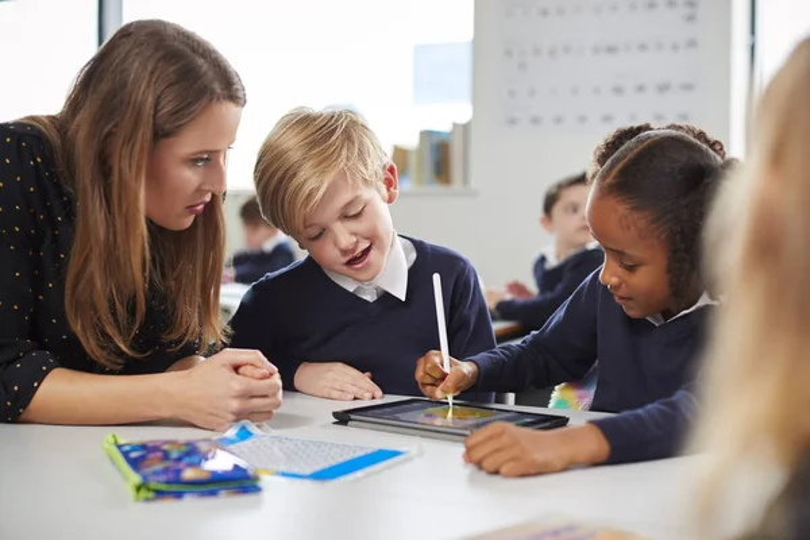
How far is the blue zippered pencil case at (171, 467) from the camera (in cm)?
99.6
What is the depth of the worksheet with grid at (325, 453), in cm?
112.7
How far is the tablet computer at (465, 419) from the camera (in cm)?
133.7
